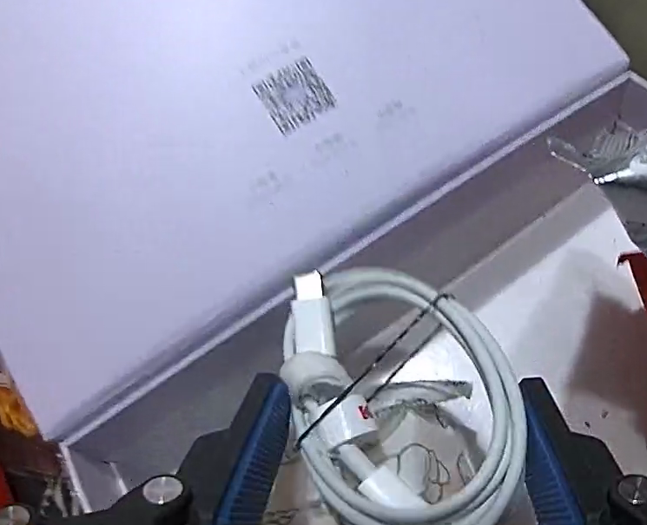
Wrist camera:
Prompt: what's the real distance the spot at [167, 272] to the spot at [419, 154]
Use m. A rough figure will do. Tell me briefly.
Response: The distance separating the spot at [167, 272] and the spot at [419, 154] is roughly 0.08 m.

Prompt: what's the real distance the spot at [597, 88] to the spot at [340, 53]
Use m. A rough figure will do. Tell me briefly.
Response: The distance separating the spot at [597, 88] and the spot at [340, 53] is roughly 0.09 m.

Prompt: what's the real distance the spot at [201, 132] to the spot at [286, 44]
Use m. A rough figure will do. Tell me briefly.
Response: The distance separating the spot at [201, 132] and the spot at [286, 44] is roughly 0.04 m.

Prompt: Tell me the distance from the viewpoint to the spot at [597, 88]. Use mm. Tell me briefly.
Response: In camera coordinates, the spot at [597, 88] has a depth of 156 mm.

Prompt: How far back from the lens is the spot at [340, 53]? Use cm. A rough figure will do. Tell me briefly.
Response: The depth of the spot at [340, 53] is 15 cm.

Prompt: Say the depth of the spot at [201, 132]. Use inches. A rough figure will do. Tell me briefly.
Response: From the lens, the spot at [201, 132] is about 6 in away.

